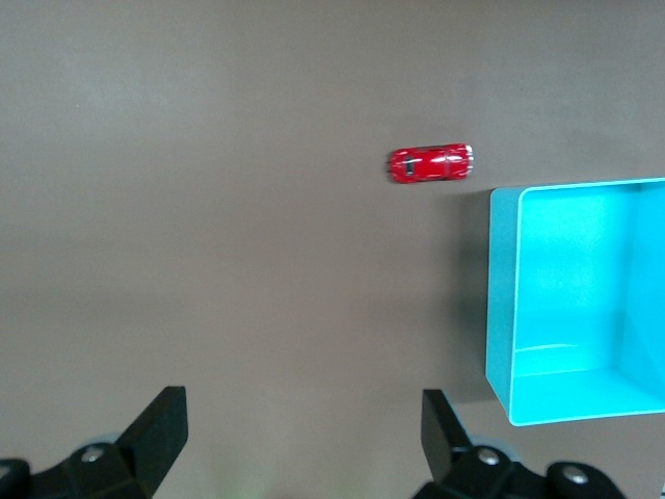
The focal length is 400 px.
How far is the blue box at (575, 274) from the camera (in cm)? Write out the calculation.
Physical size ≈ 32.4 cm
Edges: (575, 184), (575, 419)
Size in pixels = 419 - 184 = 235 px
Depth = focal length · physical size / size in pixels = 400 · 32.4 / 235 = 55.1 cm
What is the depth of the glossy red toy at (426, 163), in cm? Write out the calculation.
Physical size ≈ 11.4 cm
Edges: (388, 166), (473, 160)
Size in pixels = √((473 - 388)² + (166 - 160)²) = 85 px
Depth = focal length · physical size / size in pixels = 400 · 11.4 / 85 = 53.6 cm
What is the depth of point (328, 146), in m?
0.538
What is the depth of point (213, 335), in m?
0.594
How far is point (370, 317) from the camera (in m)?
0.600
